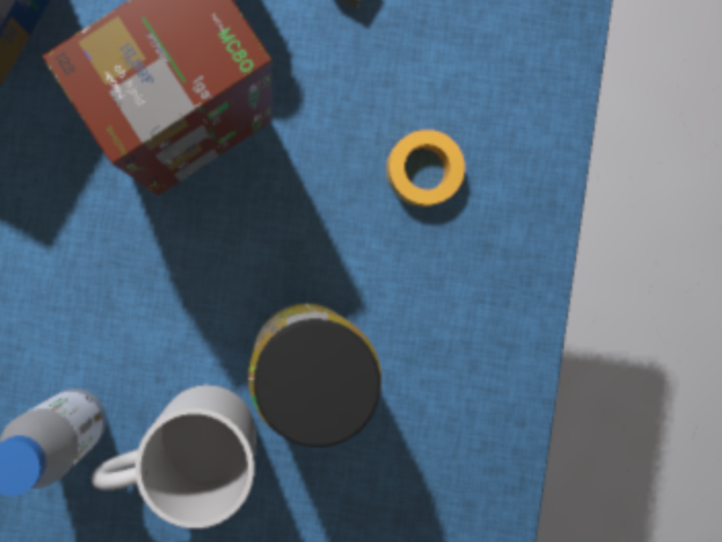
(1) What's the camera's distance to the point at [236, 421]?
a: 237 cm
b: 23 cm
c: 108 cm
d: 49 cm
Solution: d
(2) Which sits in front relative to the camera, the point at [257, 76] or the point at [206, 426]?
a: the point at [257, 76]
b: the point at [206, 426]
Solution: a
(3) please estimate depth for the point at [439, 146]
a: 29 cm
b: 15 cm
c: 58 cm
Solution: c
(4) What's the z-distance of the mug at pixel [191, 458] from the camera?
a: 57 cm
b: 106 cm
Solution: a
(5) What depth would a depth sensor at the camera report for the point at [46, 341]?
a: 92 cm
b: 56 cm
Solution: b
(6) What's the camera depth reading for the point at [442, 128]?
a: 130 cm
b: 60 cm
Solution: b
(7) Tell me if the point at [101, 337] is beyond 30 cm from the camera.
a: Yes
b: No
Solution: a
